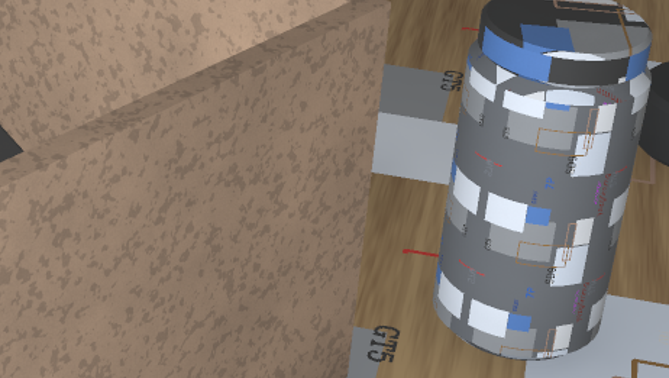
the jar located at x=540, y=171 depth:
0.631 m
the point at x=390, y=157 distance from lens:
0.833 m
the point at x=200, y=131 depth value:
0.507 m
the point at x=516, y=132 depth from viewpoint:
0.627 m
